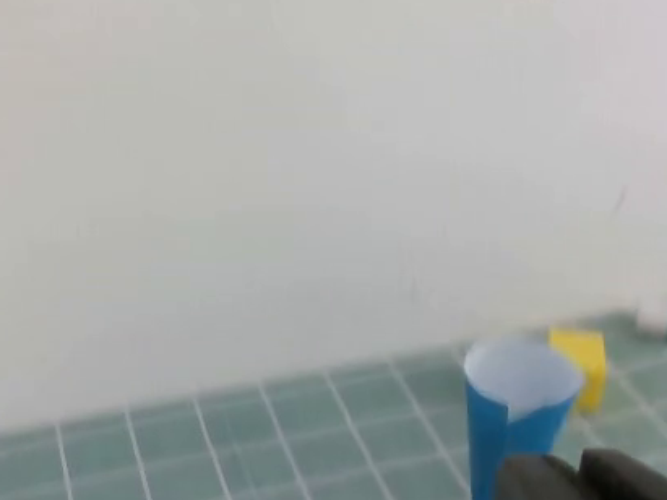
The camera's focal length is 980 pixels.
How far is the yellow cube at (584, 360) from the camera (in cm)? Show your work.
Actual size ≈ 5.3 cm
Edge pixels: (572, 331), (601, 401)
Apparent size = √((601 - 572)² + (401 - 331)²) = 76 px
Distance from the camera = focal length × actual size / apparent size = 980 × 5.3 / 76 = 68.3 cm
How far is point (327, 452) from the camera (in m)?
0.68
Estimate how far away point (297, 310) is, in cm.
71.4
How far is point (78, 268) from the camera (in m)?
0.65
